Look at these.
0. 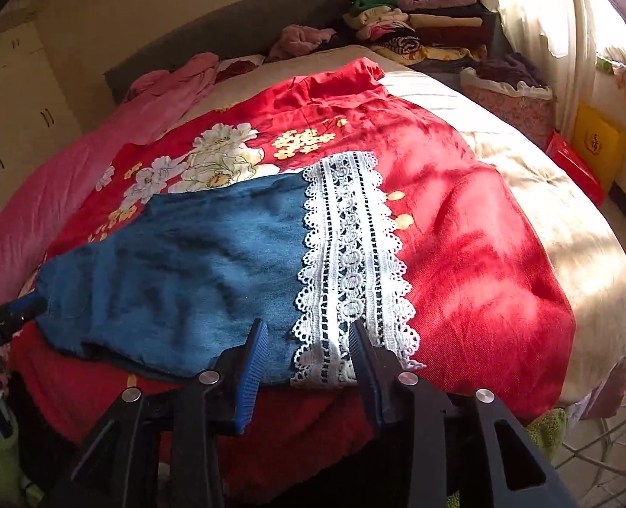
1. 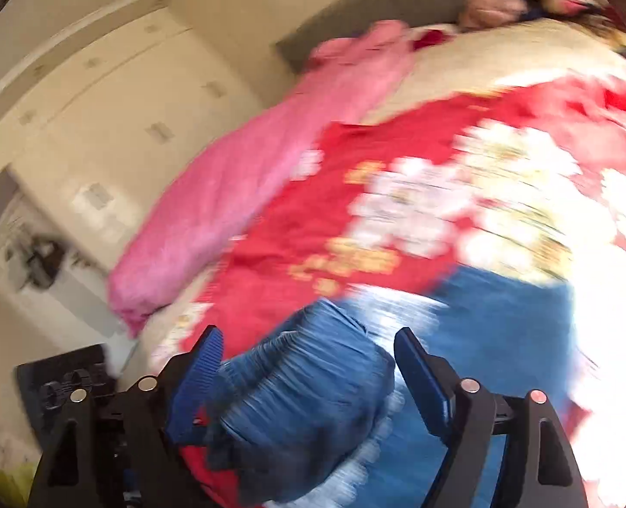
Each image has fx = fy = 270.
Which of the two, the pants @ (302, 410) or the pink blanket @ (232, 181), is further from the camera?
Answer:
Farther: the pink blanket
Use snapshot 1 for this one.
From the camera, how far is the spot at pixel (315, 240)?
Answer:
Maybe 36.9 cm.
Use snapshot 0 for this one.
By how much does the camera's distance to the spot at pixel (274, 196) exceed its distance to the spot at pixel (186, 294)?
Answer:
By about 4.5 cm.
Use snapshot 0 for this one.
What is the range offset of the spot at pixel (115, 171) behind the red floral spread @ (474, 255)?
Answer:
43.6 cm behind.
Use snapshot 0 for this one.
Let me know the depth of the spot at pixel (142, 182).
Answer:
Looks like 41.8 cm.
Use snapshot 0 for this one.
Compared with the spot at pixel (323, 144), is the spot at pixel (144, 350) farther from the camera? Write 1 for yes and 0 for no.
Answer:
0
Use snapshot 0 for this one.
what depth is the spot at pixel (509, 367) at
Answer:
Looks like 10.5 cm.
